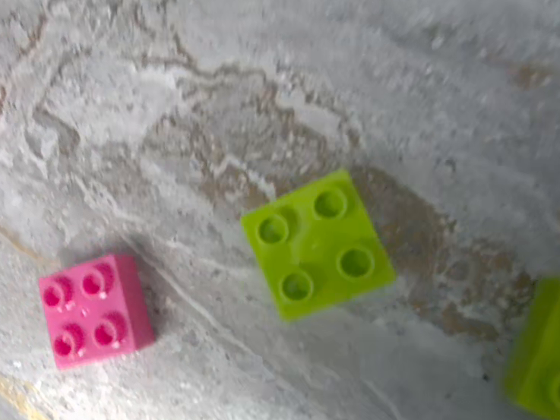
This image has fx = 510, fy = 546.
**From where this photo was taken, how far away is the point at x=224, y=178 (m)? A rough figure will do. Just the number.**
0.18

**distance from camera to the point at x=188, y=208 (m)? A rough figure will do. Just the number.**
0.18

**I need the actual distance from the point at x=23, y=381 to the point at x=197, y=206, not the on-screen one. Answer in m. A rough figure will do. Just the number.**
0.10

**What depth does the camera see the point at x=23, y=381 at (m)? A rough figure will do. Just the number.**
0.18

